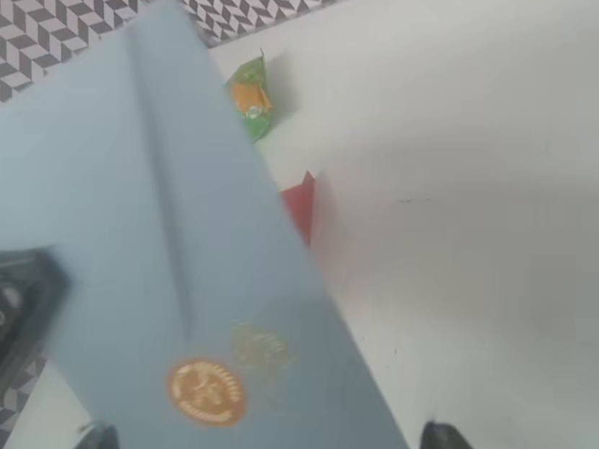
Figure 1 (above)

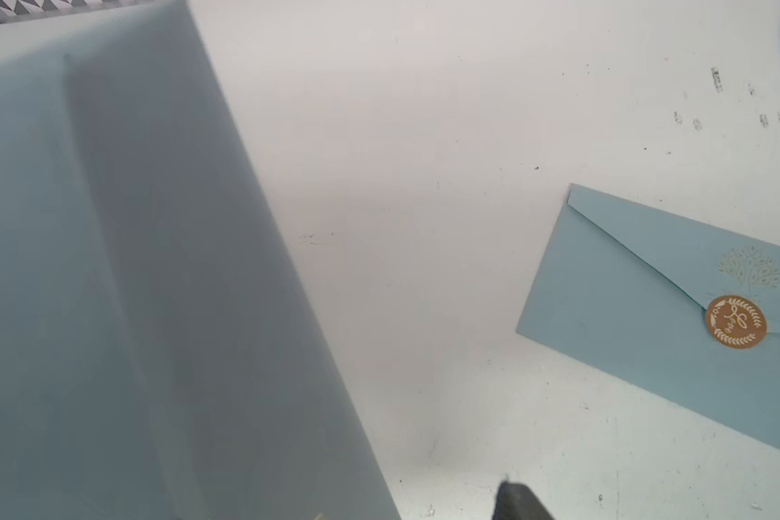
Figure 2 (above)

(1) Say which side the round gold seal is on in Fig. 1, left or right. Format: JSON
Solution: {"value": "left"}
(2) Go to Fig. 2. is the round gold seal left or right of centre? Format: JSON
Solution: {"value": "right"}
